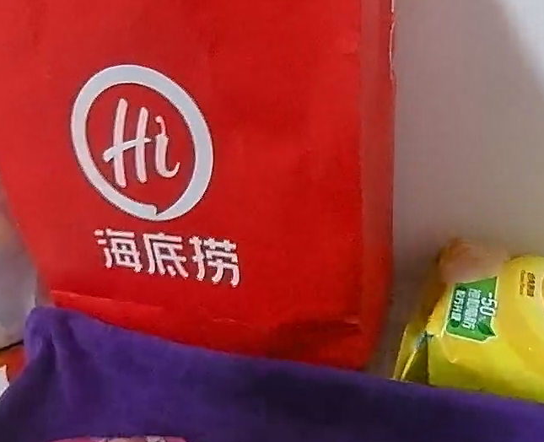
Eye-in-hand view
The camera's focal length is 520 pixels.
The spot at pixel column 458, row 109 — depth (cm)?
29.5 centimetres
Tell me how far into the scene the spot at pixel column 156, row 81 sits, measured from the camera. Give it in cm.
22.4 centimetres
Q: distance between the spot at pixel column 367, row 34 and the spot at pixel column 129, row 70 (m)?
0.105 metres
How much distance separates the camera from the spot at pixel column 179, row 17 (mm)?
203 millimetres
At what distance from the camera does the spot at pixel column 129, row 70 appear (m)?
0.225 metres
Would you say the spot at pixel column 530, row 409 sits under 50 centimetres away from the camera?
yep
